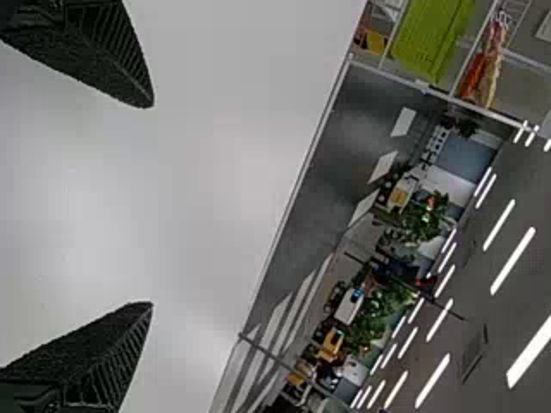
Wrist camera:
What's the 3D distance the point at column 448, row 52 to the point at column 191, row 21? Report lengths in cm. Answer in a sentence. Measured in 3D, the distance from the point at column 448, row 52 to the point at column 191, row 21 is 129 centimeters.
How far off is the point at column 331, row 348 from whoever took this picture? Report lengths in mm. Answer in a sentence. From the viewpoint of this photo, the point at column 331, row 348 is 8017 millimeters away.
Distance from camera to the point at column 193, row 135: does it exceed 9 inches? Yes.
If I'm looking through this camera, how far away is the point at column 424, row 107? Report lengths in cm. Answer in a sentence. The range from the camera to the point at column 424, row 107 is 774 centimeters.
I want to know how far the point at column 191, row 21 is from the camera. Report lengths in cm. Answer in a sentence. The point at column 191, row 21 appears at a camera distance of 28 centimeters.
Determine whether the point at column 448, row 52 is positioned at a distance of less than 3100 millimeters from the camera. Yes.
